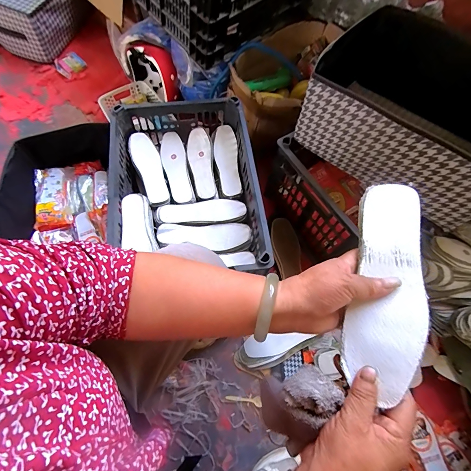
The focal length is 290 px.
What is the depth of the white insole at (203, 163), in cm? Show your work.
Endpoints: (195, 127), (204, 200)
Actual span ≈ 20.1 cm
Span in the image = √((204 - 195)² + (200 - 127)²) = 74 px
Distance = focal length × actual span / span in the image = 290 × 20.1 / 74 = 78.8 cm
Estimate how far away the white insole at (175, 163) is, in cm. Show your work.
Endpoints: (168, 132), (183, 203)
Actual span ≈ 20.2 cm
Span in the image = √((183 - 168)² + (203 - 132)²) = 73 px
Distance = focal length × actual span / span in the image = 290 × 20.2 / 73 = 80.2 cm
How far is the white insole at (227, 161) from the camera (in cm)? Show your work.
Endpoints: (223, 125), (230, 198)
Actual span ≈ 20.5 cm
Span in the image = √((230 - 223)² + (198 - 125)²) = 73 px
Distance = focal length × actual span / span in the image = 290 × 20.5 / 73 = 81.4 cm
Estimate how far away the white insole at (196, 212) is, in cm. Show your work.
Endpoints: (155, 218), (246, 208)
Actual span ≈ 23.5 cm
Span in the image = √((246 - 155)² + (218 - 208)²) = 92 px
Distance = focal length × actual span / span in the image = 290 × 23.5 / 92 = 74.1 cm
